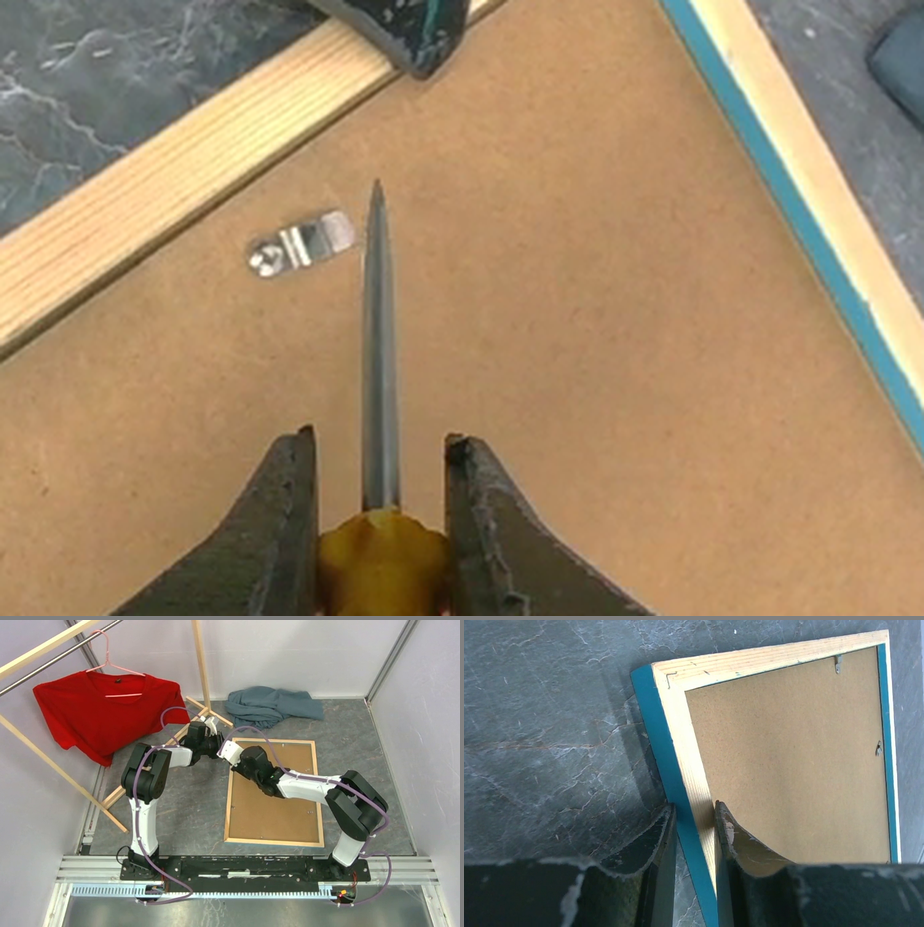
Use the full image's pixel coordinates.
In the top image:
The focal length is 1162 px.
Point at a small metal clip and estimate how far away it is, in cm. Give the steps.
Location: (301, 247)
Edges: (251, 263), (352, 228)
Size in the image = sqrt((352 - 251)^2 + (263 - 228)^2) = 107 px
Actual size: about 2.1 cm
Depth = focal length * actual size / size in the image = 1162 * 2.1 / 107 = 22.8 cm
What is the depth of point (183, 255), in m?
0.211
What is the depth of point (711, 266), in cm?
26.3
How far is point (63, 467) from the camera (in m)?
0.201
